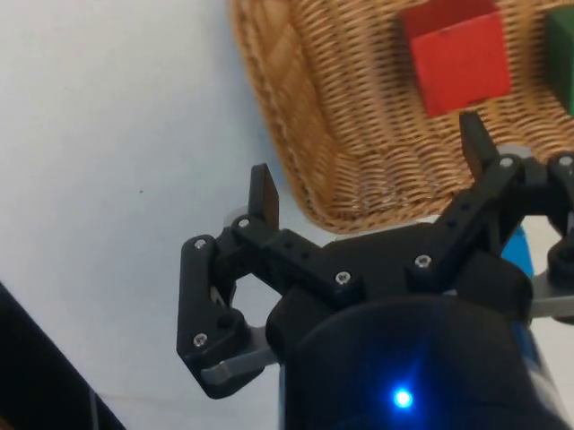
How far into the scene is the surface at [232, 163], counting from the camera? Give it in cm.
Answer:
approx. 43.1 cm
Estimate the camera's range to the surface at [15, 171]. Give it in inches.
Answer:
approx. 17.3 in
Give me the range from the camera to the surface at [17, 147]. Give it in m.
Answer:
approx. 0.425 m
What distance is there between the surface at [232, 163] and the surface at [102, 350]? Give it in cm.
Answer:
approx. 28.4 cm
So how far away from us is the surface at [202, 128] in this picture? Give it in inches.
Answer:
approx. 16.2 in
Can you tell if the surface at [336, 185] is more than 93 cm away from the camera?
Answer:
no
